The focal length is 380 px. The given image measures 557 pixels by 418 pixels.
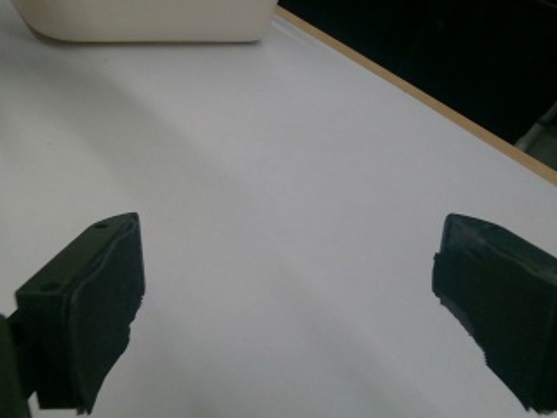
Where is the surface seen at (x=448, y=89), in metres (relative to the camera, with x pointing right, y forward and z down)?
(0.710, 1.627, -0.501)

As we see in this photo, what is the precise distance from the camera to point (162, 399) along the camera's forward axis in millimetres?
134

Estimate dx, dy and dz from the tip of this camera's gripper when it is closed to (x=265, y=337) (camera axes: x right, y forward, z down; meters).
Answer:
(-0.008, 0.053, 0.048)

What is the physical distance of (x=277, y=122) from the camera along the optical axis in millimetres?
306

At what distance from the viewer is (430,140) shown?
36.5 centimetres

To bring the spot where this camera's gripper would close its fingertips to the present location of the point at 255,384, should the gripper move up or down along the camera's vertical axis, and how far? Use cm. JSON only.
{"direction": "down", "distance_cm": 6.1}

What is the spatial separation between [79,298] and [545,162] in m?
1.78

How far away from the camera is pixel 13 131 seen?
209 mm

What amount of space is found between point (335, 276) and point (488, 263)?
4.95 inches

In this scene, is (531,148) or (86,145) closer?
(86,145)

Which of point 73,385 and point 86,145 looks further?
point 86,145

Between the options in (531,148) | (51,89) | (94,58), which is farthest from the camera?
(531,148)

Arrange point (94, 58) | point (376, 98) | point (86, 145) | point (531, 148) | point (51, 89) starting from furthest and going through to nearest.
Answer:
point (531, 148), point (376, 98), point (94, 58), point (51, 89), point (86, 145)

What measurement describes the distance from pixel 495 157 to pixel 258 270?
300 millimetres

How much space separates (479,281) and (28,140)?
23.0cm

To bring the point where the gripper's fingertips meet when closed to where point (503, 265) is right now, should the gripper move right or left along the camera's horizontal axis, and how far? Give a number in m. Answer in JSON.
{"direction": "right", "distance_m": 0.042}

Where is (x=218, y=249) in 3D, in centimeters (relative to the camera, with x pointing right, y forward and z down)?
(-3.1, 19.3, 2.1)

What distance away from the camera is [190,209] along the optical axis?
207mm

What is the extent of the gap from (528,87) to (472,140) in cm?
133.3

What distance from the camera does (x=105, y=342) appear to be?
72mm

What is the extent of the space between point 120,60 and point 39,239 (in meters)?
0.20

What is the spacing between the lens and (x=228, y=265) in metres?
0.19

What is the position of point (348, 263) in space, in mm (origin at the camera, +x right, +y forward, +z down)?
(39, 214, 31)

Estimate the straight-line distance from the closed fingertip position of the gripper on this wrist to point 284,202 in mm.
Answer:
123

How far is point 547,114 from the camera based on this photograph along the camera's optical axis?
1423 mm

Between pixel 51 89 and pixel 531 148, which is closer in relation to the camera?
pixel 51 89

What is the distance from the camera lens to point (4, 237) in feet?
0.53
